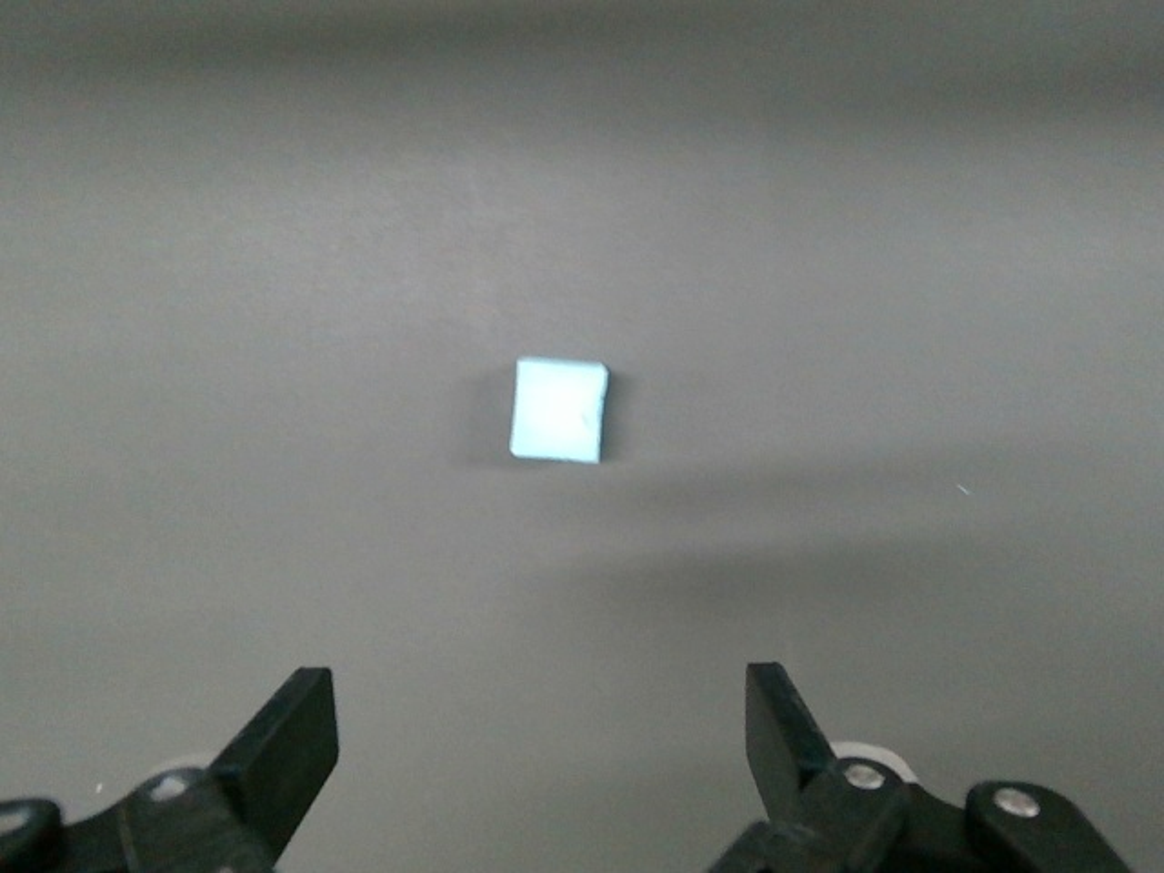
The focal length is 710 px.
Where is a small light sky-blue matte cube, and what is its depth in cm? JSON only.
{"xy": [559, 399], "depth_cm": 47.0}
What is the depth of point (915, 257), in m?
0.505
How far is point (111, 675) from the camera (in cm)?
55.6
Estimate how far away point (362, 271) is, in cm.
50.9
